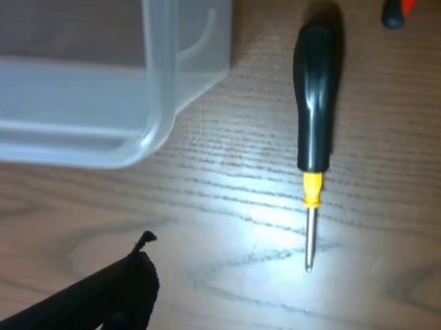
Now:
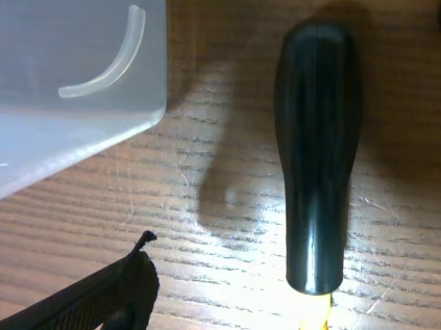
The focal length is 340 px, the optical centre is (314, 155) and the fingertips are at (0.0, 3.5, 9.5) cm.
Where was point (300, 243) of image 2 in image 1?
[306, 139]
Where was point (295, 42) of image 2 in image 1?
[306, 34]
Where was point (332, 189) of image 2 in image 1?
[324, 114]
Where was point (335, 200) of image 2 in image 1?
[325, 119]
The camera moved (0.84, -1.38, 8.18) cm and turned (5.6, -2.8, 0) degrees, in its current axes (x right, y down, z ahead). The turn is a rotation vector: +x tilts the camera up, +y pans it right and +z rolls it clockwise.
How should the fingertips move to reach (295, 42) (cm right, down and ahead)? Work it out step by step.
Same point in image 1: (306, 34)
Lens distortion: small
With the camera's turn undone = (306, 34) rotated by (-5.6, 2.8, 0) degrees = (323, 70)
Parallax in x = 323 - 295 = 28 px
Pixels from centre = 323 - 314 = 9 px
Depth = (focal length * move right - pixels from centre * move ahead) / parallax = (340 * 0.84 - 9 * 8.18) / 28 = (285.6 - 73.62) / 28 = 211.98 / 28 = 7.6 cm
Right of the camera = (x - centre x) * depth / focal length = (295 - 314) * 7.6 / 340 = -0.4 cm
Down from the camera = (y - centre y) * depth / focal length = (42 - 155) * 7.6 / 340 = -2.5 cm
From the fingertips = (right, down, depth) - fingertips = (-0.4, -2.5, 7.6) - (0.0, 3.5, 9.5) = (-0.4, -6.0, -1.9) cm
Would closing now pinch that exact spot? no
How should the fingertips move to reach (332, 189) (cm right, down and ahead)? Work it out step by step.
Same point in image 1: (324, 114)
Lens distortion: small
With the camera's turn undone = (324, 114) rotated by (-5.6, 2.8, 0) degrees = (341, 147)
Parallax in y = 147 - 189 = -42 px
Pixels from centre = 147 - 155 = -8 px
Depth = (focal length * move down - pixels from centre * move ahead) / parallax = (340 * (-1.38) - (-8) * 8.18) / (-42) = (-469.2 - (-65.44)) / (-42) = -403.76 / (-42) = 9.6 cm
Right of the camera = (x - centre x) * depth / focal length = (332 - 314) * 9.6 / 340 = 0.5 cm
Down from the camera = (y - centre y) * depth / focal length = (189 - 155) * 9.6 / 340 = 1.0 cm
From the fingertips = (right, down, depth) - fingertips = (0.5, 1.0, 9.6) - (0.0, 3.5, 9.5) = (0.5, -2.5, 0.1) cm
Would closing now pinch that exact spot? no
